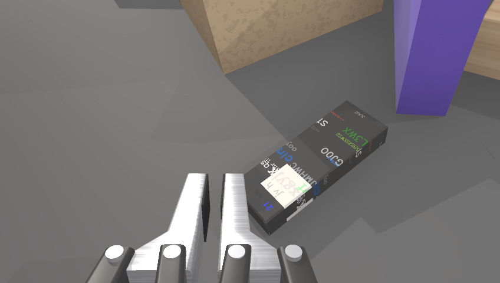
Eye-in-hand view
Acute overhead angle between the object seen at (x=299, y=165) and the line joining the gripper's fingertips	36°
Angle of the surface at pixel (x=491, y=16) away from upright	89°
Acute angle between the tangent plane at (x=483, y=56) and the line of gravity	0°
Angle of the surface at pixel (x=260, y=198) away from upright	90°
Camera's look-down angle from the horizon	50°
